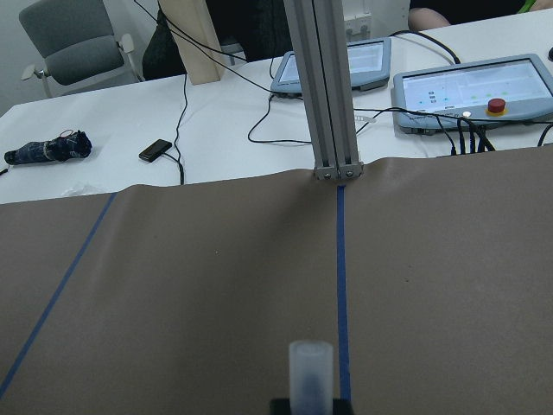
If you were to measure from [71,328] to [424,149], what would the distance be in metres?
0.661

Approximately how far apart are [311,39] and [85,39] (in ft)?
7.181

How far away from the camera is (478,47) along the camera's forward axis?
988 millimetres

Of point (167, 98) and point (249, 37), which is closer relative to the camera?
point (167, 98)

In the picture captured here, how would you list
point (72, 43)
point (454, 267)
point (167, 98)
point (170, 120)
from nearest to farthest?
point (454, 267)
point (170, 120)
point (167, 98)
point (72, 43)

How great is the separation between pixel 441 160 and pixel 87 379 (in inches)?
21.36

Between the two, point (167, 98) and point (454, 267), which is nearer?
point (454, 267)

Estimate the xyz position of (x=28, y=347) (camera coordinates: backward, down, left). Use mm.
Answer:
(-507, 180, 317)

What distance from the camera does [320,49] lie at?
1.543ft

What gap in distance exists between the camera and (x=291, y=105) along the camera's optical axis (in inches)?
39.48

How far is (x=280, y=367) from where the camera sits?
415 millimetres

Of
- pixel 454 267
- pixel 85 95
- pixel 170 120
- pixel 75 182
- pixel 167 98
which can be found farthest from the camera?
pixel 85 95

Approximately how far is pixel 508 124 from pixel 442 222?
38.3 cm

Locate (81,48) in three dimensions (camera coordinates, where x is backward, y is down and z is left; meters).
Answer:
(-2.193, -0.867, 1.075)

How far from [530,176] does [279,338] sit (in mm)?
385

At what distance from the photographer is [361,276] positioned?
472 mm

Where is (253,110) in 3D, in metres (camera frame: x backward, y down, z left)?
(-1.029, -0.247, 0.060)

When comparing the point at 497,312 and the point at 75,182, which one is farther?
the point at 75,182

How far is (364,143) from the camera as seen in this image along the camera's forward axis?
2.688 ft

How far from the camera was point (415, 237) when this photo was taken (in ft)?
1.620

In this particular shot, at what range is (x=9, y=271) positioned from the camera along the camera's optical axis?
626 mm

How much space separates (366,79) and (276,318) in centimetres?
68.9

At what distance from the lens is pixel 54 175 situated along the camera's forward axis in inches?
40.21
